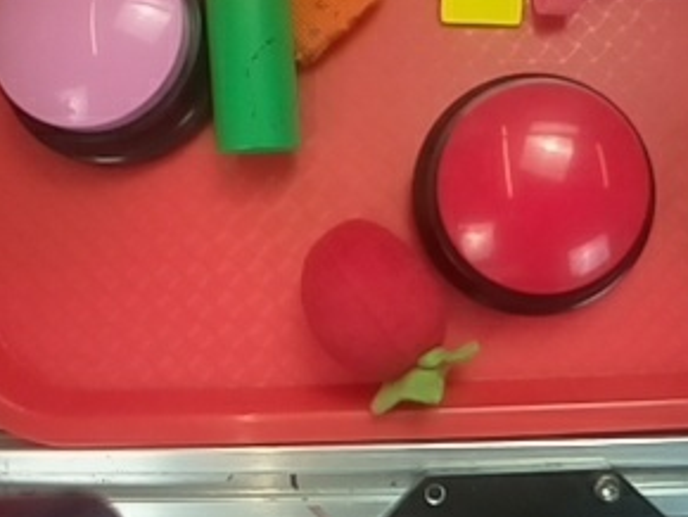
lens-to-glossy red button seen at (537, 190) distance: 9.9 inches
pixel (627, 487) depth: 10.2 inches
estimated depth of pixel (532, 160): 9.9 inches
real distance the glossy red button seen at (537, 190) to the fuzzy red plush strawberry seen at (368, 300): 2.6 inches
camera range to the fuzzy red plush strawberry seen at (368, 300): 9.8 inches
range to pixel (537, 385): 11.0 inches
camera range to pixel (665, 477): 10.4 inches
